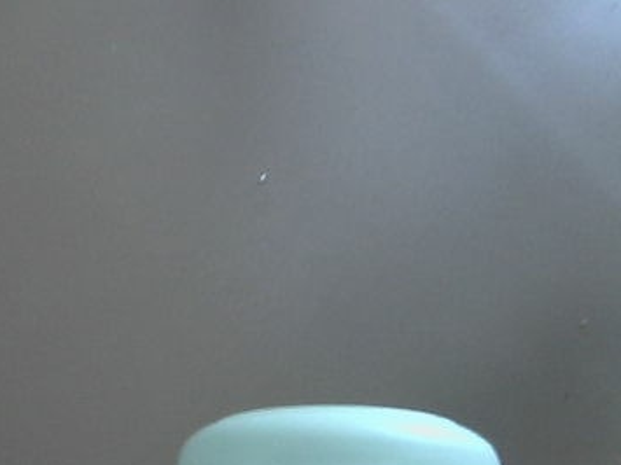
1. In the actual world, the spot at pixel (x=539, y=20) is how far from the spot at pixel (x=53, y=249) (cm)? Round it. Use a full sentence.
The distance of the spot at pixel (x=539, y=20) from the spot at pixel (x=53, y=249) is about 35 cm.
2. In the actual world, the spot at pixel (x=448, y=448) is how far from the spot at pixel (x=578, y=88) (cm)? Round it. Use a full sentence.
The distance of the spot at pixel (x=448, y=448) from the spot at pixel (x=578, y=88) is about 45 cm.
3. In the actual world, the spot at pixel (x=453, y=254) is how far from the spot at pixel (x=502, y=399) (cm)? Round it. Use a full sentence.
The distance of the spot at pixel (x=453, y=254) from the spot at pixel (x=502, y=399) is about 8 cm.
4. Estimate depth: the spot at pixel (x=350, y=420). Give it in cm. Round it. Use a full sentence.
The distance from the camera to the spot at pixel (x=350, y=420) is 11 cm.
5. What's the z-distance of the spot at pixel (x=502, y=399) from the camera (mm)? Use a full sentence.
The spot at pixel (x=502, y=399) lies at roughly 383 mm from the camera.
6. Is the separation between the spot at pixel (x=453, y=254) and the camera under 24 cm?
No
